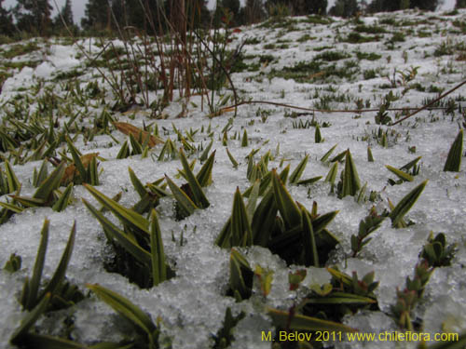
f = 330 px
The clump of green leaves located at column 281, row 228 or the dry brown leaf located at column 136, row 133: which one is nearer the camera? the clump of green leaves
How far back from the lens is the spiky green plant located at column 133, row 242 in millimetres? 189 mm
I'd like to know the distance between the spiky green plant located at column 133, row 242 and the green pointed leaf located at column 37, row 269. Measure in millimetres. 48 mm
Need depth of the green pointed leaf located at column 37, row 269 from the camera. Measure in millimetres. 162 mm
